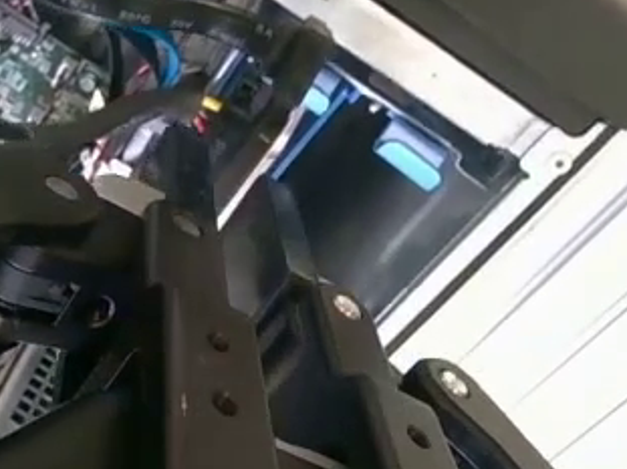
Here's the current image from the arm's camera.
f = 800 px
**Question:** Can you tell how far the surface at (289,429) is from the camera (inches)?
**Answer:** 4.5 in

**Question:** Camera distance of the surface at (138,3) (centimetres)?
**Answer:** 14.1 cm

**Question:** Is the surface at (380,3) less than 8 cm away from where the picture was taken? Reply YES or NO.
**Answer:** NO

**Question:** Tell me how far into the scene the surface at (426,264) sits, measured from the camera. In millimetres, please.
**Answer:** 202 mm

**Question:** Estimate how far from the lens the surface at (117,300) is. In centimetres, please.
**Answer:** 10.8 cm

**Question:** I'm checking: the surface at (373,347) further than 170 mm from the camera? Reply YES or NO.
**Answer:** NO

